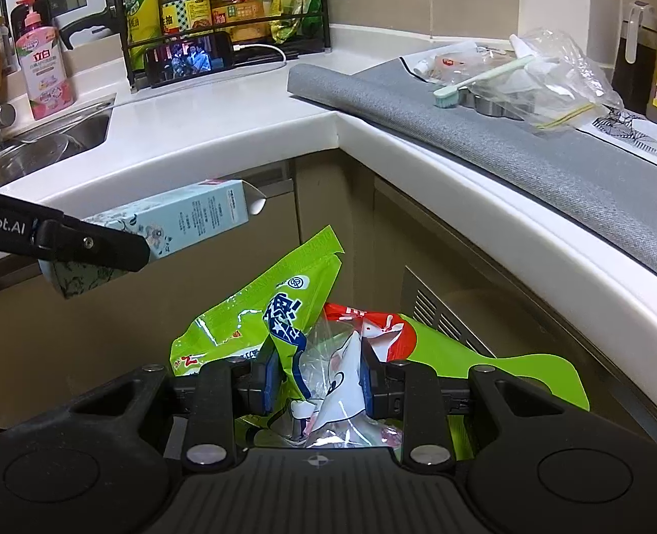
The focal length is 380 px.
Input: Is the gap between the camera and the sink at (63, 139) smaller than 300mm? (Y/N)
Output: N
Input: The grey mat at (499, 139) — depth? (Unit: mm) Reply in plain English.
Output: The grey mat at (499, 139) sits 236mm from the camera.
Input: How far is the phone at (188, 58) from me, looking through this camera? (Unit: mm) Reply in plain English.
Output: In camera coordinates, the phone at (188, 58) has a depth of 579mm.
